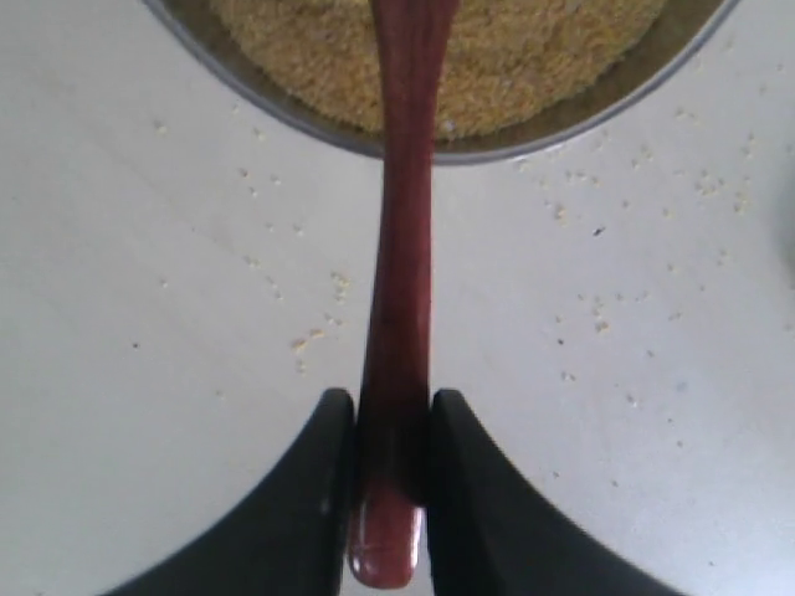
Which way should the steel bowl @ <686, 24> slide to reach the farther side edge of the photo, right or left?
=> left
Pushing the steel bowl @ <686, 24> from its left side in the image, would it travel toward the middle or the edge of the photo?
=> the edge
